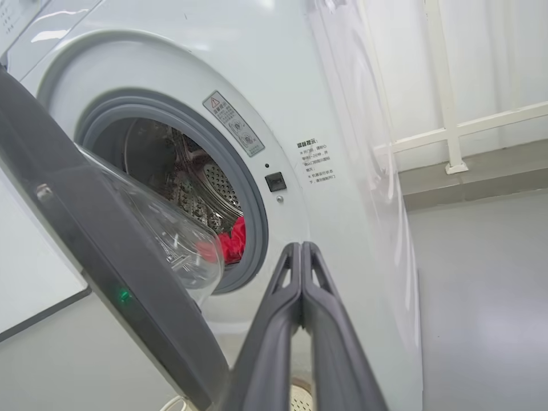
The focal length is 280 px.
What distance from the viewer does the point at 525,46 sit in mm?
941

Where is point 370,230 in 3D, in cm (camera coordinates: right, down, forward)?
(11.2, 2.9, 31.8)

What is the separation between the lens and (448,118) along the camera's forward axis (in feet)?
3.54

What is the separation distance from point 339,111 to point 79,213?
0.24 m

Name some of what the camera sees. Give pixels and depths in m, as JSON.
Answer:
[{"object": "washing machine", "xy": [293, 85], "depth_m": 0.282}, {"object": "drum", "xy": [184, 172], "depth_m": 0.865}]

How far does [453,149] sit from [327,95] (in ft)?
3.56

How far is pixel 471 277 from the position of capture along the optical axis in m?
0.70

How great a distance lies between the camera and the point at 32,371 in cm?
118.3

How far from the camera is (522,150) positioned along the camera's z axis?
1074 mm

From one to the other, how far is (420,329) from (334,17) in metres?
0.65

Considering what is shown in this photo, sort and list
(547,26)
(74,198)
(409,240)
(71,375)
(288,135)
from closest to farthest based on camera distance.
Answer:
(74,198) < (288,135) < (409,240) < (547,26) < (71,375)

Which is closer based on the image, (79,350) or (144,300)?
(144,300)

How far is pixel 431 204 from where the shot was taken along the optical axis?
1.10m

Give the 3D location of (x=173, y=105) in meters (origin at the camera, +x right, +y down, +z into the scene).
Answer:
(-0.125, -0.123, 0.369)

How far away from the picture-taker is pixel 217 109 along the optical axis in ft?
1.14

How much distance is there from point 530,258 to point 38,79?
107.5cm

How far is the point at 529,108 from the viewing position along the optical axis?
0.97m

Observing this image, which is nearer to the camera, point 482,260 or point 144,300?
point 144,300
